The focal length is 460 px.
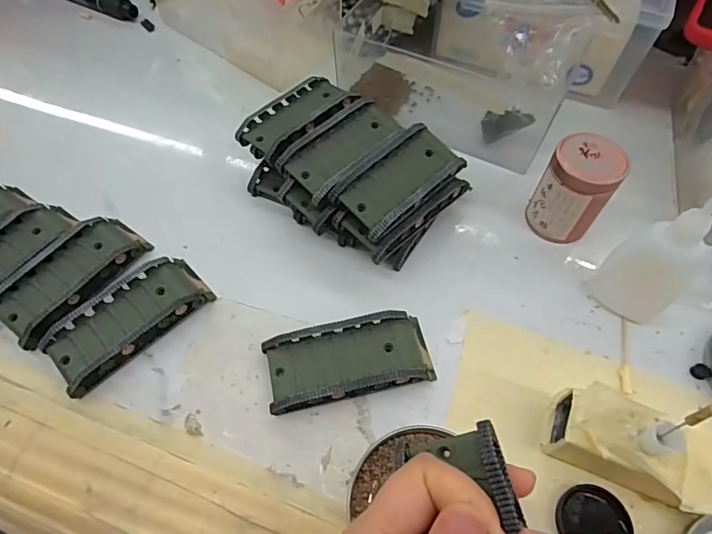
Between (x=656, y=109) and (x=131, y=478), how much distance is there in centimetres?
49.0

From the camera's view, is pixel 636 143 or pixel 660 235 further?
pixel 636 143

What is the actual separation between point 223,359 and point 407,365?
0.371 ft

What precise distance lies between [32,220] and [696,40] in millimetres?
501

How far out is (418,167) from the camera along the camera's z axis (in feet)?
1.027

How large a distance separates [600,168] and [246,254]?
0.239 metres

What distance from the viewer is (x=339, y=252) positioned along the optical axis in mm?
331

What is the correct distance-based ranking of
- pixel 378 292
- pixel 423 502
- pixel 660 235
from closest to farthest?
1. pixel 423 502
2. pixel 660 235
3. pixel 378 292

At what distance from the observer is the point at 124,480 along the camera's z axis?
24.2 cm

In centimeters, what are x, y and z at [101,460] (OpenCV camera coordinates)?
(-13.8, 10.4, 24.9)

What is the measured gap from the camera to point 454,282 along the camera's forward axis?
31.9cm

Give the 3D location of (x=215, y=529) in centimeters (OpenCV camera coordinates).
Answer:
(-7.0, 13.1, 23.1)

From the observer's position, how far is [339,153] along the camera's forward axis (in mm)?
321

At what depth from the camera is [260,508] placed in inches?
9.37

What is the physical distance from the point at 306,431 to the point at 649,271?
222 millimetres

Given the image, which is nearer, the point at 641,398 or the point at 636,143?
the point at 641,398

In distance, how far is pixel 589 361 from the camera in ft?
0.945

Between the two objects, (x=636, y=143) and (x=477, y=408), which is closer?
(x=477, y=408)

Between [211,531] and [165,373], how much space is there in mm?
95

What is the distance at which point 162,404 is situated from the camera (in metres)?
0.271

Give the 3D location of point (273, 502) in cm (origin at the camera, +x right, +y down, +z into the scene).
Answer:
(-4.3, 12.3, 24.1)

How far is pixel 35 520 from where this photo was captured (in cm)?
23.8

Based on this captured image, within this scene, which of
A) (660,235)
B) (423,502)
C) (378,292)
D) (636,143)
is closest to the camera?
(423,502)
